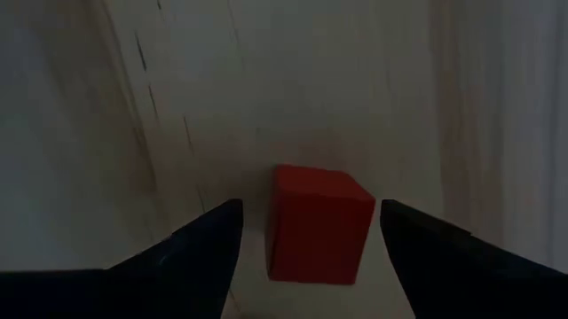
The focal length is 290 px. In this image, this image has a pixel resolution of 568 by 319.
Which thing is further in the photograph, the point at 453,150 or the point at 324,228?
the point at 453,150

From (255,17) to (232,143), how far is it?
0.142ft

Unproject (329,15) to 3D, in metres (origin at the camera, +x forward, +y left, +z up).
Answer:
(0.097, -0.014, 0.049)

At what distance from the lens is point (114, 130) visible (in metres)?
0.099

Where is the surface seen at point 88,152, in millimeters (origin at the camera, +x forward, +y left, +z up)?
(99, 69, 3)

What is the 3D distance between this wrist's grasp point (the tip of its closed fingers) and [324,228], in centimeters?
2.1

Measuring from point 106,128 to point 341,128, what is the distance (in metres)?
0.082

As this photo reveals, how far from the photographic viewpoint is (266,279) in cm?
11.8

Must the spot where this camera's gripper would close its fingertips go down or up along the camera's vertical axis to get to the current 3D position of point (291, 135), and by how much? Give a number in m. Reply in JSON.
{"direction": "up", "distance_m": 0.028}

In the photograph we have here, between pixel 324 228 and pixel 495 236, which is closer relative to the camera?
pixel 324 228

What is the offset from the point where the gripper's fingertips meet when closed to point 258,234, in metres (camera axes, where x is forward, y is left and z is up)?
(0.004, 0.022, -0.010)

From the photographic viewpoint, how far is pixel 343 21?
9.8 centimetres

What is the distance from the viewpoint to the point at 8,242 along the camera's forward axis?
0.341 ft

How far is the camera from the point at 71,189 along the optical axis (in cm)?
10.2

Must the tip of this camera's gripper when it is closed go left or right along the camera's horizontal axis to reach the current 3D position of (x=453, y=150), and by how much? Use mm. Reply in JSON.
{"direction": "right", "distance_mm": 55}

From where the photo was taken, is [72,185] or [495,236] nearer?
[72,185]

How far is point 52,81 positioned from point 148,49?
3.3cm

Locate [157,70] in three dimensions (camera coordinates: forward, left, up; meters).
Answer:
(0.096, 0.043, 0.030)

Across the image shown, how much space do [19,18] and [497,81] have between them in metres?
0.164

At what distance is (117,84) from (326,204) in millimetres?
79

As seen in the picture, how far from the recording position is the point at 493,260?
0.062 meters

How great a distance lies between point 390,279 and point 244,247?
65 mm

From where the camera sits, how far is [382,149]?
11.0cm

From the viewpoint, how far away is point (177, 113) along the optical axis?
99mm

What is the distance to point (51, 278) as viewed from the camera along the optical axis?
3.5cm
